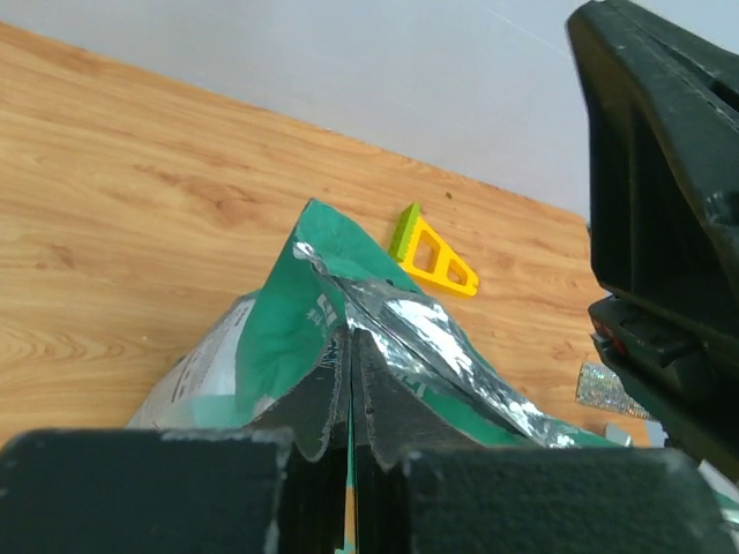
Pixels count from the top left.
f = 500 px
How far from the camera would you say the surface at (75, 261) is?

0.426 metres

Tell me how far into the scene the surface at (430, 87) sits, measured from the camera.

0.614 metres

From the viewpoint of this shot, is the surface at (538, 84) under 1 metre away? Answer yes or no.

yes

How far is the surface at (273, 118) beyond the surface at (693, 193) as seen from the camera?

0.522 metres

